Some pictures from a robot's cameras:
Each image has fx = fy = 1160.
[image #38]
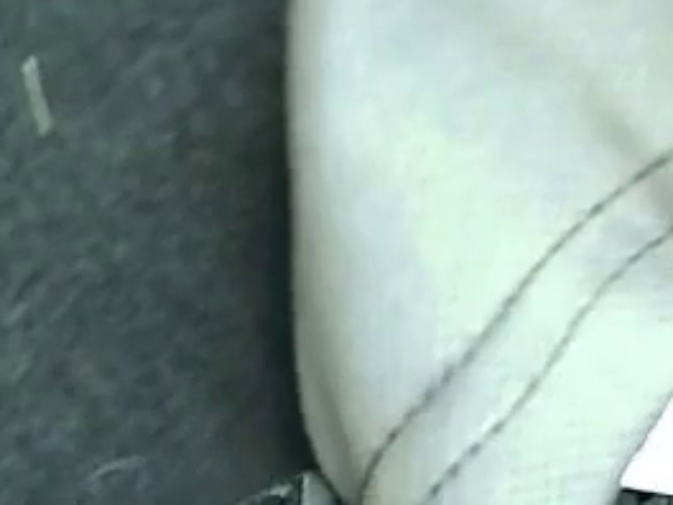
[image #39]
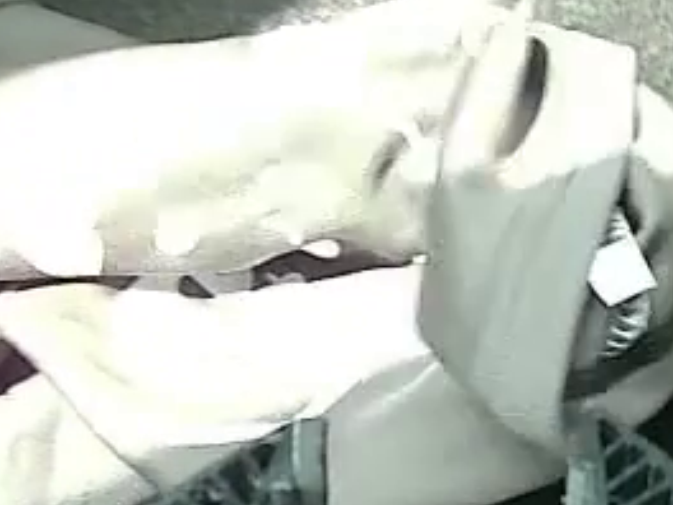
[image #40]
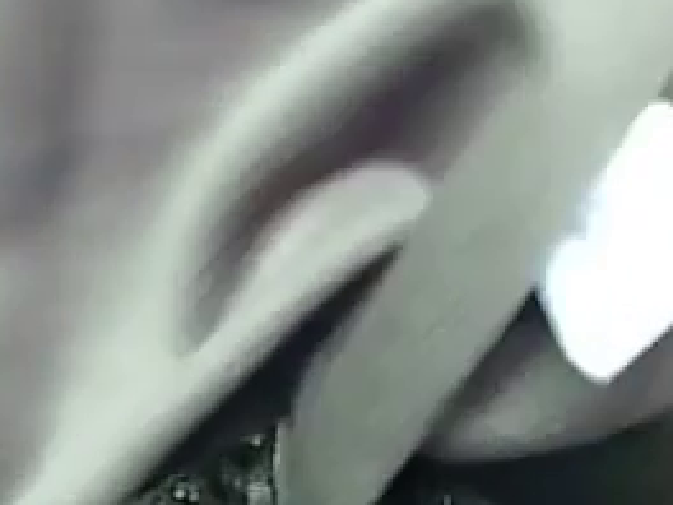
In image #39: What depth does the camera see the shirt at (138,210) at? roughly 304mm
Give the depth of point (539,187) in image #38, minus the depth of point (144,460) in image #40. -29mm
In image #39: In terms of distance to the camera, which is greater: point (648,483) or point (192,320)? point (192,320)
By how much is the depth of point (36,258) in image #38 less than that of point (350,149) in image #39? 150mm
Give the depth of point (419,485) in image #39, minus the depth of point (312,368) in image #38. 164mm
